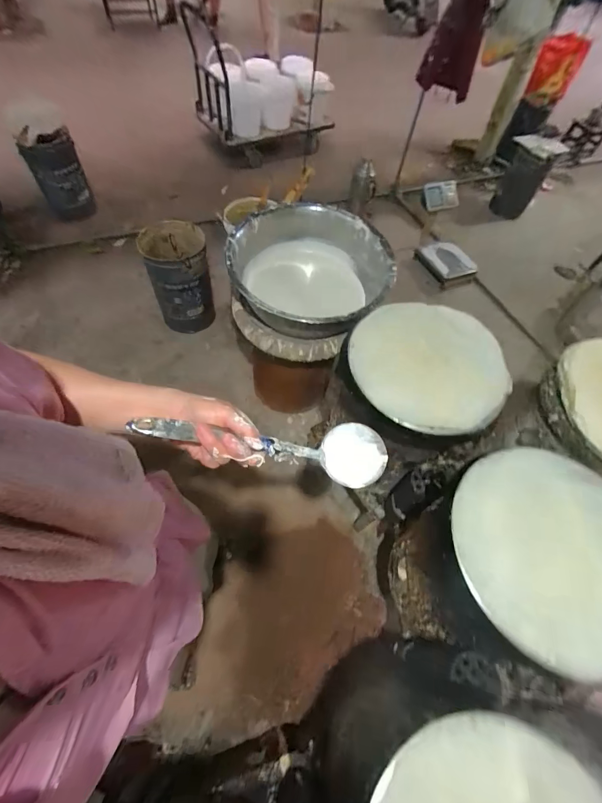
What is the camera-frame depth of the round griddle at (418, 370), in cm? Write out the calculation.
Opposite edges: (349, 372), (509, 372)
Real span across the line of sight ≈ 39.5 cm
Span in pixels = 509 - 349 = 160 px
Focal length ≈ 350 px
Distance = focal length × real span / span in pixels = 350 × 39.5 / 160 = 86.4 cm
